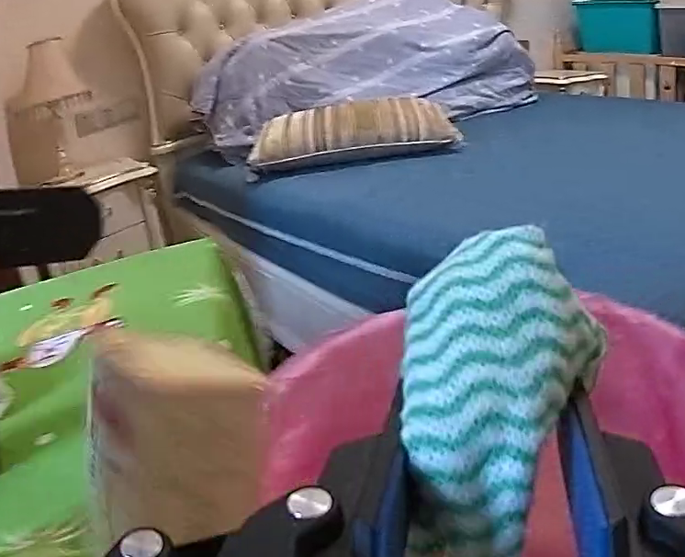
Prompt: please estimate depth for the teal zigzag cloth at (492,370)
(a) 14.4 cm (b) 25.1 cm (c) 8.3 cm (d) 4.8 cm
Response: (c)

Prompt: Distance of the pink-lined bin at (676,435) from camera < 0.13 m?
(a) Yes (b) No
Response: (b)

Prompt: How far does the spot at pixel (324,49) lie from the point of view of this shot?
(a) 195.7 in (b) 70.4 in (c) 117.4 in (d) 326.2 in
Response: (b)

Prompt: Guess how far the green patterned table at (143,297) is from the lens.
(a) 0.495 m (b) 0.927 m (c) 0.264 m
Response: (a)

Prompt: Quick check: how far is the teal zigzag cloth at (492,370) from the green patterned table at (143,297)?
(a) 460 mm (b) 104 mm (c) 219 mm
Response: (a)

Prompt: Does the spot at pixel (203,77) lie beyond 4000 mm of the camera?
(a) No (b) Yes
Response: (a)

